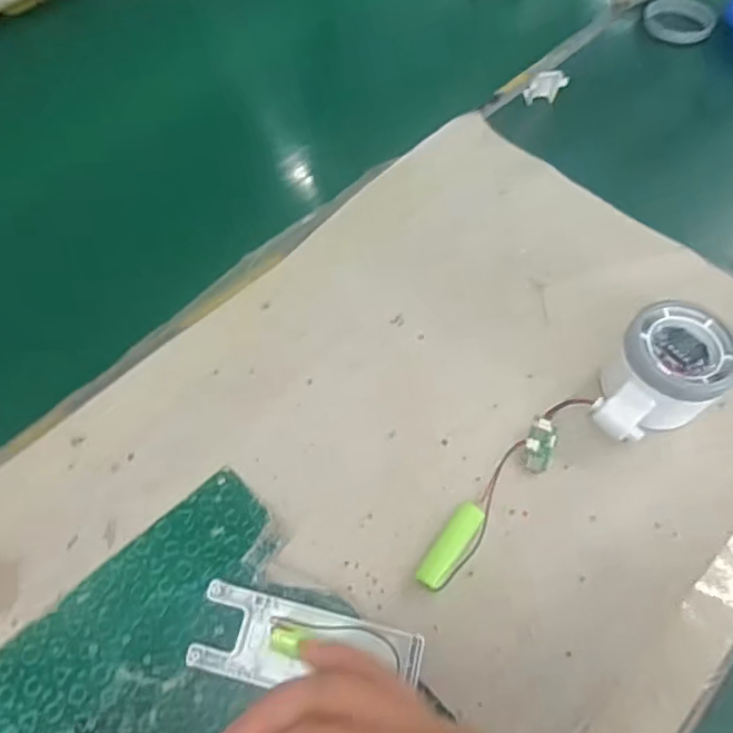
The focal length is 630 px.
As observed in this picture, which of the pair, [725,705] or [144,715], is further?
[725,705]

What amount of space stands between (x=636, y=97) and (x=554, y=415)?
0.353 metres

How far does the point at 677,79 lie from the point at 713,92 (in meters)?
0.032

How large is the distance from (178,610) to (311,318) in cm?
18.8

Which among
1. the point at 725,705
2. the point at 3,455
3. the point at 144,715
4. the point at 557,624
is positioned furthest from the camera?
the point at 725,705

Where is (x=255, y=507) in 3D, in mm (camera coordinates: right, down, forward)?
(-60, 76, 338)

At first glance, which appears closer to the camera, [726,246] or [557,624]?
[557,624]

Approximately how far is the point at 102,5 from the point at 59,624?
2.165 feet

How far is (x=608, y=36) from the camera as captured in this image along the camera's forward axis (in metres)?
0.580

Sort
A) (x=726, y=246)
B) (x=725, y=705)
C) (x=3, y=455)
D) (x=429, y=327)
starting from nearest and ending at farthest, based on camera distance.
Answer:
(x=3, y=455) → (x=429, y=327) → (x=726, y=246) → (x=725, y=705)

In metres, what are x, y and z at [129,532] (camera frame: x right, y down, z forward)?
(-0.126, 0.088, 0.329)

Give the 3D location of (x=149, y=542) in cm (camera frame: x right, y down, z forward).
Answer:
(-11.4, 9.2, 32.7)

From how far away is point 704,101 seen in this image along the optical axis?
0.562 m

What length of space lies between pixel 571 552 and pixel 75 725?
0.255 metres

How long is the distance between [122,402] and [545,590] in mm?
257

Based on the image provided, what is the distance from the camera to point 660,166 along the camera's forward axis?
1.835ft

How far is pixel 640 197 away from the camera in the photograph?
561 millimetres

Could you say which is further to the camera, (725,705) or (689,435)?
(725,705)

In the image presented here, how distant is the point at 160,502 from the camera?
0.338m

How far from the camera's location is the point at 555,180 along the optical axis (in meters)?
0.486

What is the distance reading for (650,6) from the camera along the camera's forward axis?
1.988 feet

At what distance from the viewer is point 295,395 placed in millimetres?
376

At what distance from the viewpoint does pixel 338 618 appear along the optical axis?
0.997ft
